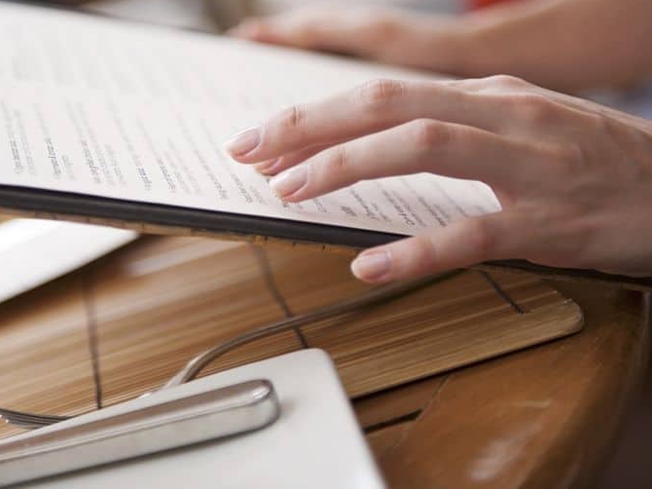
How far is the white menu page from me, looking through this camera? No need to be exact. Roughly 48 cm from the viewpoint.
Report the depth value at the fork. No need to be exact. Close to 44 cm.
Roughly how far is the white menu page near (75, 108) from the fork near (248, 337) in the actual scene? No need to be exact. 11 cm
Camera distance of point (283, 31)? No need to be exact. The camera is 67 cm from point (283, 31).
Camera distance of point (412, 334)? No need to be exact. Roughly 43 cm from the viewpoint.
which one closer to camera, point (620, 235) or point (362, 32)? That would be point (620, 235).
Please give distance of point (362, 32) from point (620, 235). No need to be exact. Roughly 27 cm in a straight line.
